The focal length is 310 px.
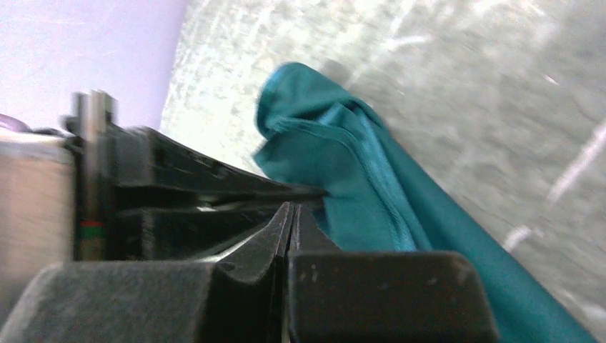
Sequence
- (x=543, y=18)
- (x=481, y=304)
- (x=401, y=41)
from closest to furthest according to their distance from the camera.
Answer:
1. (x=481, y=304)
2. (x=543, y=18)
3. (x=401, y=41)

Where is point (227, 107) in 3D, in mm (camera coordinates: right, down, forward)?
(-87, -67, 332)

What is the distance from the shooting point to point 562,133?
4.47 inches

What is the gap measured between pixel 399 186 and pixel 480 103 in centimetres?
5.2

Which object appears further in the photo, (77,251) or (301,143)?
(301,143)

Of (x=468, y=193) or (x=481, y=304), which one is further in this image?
(x=468, y=193)

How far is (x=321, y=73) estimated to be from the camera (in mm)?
218

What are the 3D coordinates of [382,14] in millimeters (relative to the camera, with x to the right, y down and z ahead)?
(43, -91, 180)

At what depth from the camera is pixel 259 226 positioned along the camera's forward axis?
155mm

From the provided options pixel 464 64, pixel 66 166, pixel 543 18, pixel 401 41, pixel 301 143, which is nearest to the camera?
pixel 66 166

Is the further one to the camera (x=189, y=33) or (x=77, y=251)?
(x=189, y=33)

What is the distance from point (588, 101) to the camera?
109 mm

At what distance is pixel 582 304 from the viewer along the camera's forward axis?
0.353ft

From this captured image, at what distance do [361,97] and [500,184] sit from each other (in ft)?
0.303

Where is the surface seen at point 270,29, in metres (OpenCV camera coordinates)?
(-0.034, -0.124, 0.274)

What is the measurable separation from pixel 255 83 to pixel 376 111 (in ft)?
0.487

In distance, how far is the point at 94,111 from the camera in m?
0.112

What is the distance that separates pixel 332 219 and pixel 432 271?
15.3cm

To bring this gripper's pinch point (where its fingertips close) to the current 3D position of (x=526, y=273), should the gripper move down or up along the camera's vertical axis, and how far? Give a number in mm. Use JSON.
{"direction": "down", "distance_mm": 21}

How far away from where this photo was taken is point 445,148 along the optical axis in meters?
0.148

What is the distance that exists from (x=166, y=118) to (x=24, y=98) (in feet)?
0.614

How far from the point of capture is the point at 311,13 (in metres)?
0.231

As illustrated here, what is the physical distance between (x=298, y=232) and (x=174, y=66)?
47.9cm

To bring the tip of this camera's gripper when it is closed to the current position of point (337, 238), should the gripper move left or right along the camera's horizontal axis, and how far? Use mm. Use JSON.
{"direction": "right", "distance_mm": 22}

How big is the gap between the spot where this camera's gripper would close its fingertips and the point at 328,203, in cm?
4.3

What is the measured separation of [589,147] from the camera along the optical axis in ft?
0.354

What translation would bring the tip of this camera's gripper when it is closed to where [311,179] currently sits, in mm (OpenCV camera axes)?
(7, -13, 47)
